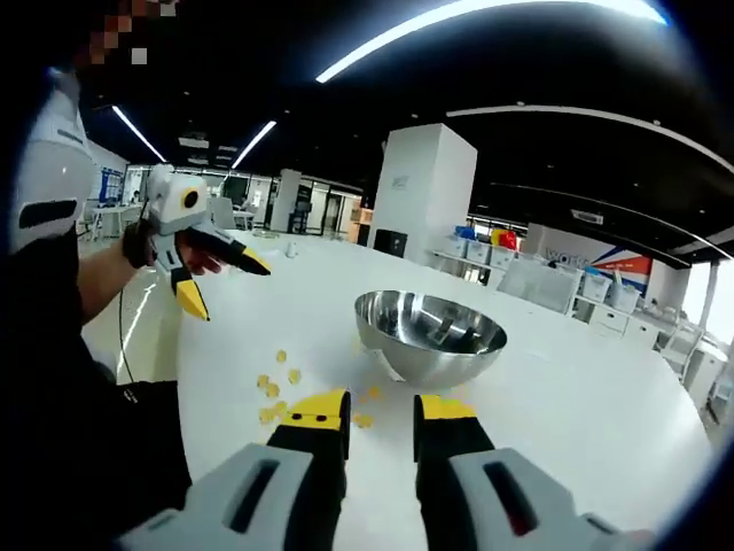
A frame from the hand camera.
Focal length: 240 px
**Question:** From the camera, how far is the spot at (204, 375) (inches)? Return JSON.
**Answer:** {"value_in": 8.2}

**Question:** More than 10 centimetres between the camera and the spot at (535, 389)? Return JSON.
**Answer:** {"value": true}

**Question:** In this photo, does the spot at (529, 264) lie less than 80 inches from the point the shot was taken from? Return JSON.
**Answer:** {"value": true}

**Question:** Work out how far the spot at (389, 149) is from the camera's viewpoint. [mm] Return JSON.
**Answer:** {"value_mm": 3430}

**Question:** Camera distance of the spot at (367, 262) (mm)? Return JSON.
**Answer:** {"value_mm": 1178}

